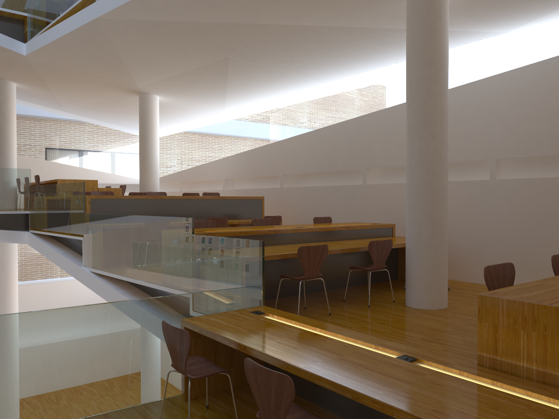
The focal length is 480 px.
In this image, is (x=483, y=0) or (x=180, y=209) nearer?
(x=483, y=0)

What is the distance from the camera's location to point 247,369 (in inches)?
95.3

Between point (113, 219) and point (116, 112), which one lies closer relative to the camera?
point (113, 219)

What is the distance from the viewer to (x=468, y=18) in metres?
5.68

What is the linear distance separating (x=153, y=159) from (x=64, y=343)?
25.3ft

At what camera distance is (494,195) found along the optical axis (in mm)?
6272

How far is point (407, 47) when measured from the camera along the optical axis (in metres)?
5.07

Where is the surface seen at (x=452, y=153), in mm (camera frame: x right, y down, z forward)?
(2407, -779, 6744)

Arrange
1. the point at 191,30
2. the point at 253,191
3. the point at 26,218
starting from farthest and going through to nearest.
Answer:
the point at 253,191 > the point at 26,218 > the point at 191,30

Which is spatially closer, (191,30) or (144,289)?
(144,289)

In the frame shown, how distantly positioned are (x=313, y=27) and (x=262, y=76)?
236 centimetres

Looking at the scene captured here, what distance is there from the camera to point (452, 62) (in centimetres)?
686

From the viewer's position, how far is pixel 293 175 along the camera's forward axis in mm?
9777

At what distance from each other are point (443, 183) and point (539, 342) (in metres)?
2.78

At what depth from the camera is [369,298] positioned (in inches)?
199

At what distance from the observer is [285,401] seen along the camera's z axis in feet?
7.21

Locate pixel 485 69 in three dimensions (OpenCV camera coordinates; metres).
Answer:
(2.75, -1.88, 6.48)

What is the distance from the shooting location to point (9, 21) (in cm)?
884

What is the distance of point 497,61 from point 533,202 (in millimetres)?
1918

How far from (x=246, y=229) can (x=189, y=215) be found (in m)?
2.68

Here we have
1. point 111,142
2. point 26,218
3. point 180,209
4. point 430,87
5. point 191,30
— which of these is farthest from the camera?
point 111,142

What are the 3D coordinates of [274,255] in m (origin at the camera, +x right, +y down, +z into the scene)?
(-0.05, 0.43, 4.55)

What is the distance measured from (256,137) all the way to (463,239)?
5.38 meters
